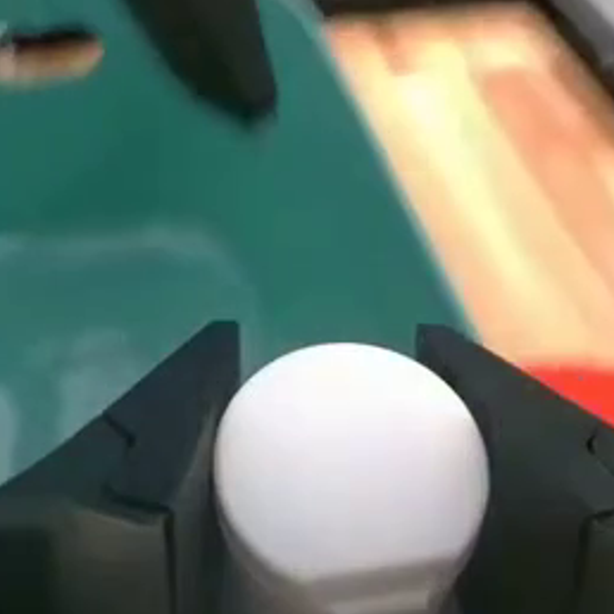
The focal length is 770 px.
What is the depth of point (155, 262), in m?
0.319
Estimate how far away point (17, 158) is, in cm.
28.3
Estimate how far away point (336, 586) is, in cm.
6.9
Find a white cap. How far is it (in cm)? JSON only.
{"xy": [351, 448], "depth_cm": 7.6}
